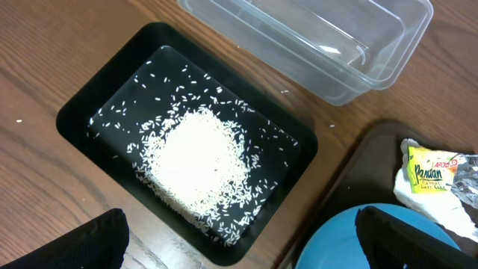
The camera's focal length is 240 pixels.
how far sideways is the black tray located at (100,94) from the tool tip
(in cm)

left: 18.2 cm

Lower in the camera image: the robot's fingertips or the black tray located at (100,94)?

the robot's fingertips

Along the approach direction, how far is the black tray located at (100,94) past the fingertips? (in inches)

roughly 9.2 in

